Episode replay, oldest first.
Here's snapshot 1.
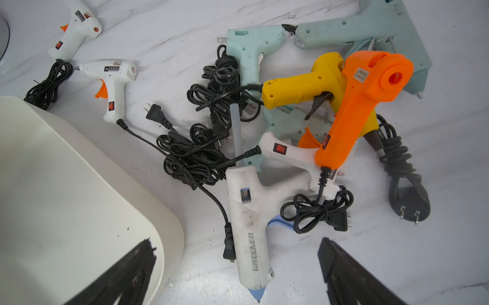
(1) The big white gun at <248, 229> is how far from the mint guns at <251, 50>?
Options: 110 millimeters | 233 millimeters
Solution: 233 millimeters
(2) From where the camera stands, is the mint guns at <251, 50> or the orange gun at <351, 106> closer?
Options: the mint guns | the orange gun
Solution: the orange gun
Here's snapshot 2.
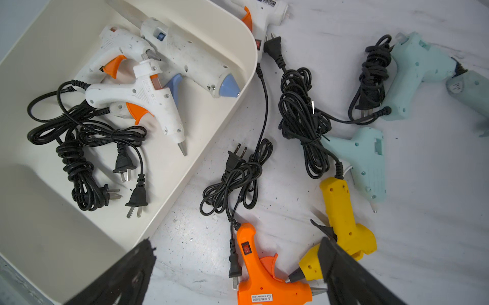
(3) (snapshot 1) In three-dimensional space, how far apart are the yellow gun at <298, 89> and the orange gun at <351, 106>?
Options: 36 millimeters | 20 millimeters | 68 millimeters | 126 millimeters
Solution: 68 millimeters
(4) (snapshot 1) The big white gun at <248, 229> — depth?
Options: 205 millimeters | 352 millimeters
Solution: 205 millimeters
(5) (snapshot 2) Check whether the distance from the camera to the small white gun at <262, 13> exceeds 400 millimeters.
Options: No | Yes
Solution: No
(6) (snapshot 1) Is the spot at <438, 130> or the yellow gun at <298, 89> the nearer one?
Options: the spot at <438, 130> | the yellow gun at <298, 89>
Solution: the yellow gun at <298, 89>
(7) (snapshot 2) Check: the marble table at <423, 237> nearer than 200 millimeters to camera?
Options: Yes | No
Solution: No
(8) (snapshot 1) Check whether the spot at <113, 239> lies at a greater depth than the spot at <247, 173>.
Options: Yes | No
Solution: Yes
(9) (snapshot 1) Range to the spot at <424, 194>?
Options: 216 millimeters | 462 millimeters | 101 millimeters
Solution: 216 millimeters
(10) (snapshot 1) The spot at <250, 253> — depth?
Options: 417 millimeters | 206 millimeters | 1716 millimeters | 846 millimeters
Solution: 206 millimeters
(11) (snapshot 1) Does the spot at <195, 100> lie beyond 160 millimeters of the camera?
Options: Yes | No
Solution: Yes
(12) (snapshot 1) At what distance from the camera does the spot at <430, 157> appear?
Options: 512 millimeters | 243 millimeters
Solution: 243 millimeters
